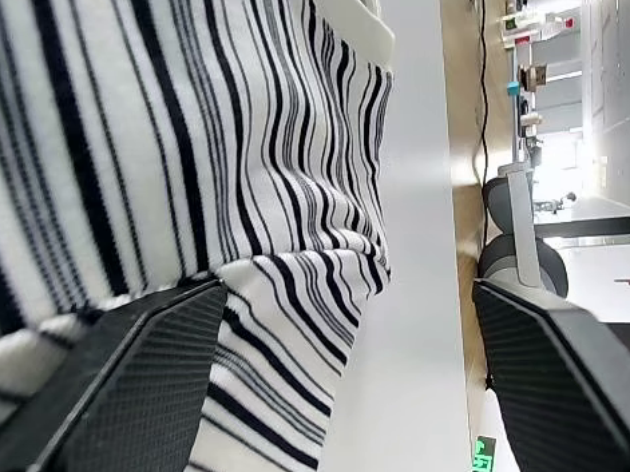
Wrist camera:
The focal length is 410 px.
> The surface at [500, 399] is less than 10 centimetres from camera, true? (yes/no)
yes
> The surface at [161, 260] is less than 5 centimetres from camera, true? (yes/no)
no
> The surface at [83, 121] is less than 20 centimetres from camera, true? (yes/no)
yes
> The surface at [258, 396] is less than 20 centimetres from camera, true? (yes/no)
yes
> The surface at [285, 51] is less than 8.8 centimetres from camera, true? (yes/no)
no
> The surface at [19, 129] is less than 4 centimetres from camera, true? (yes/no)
no
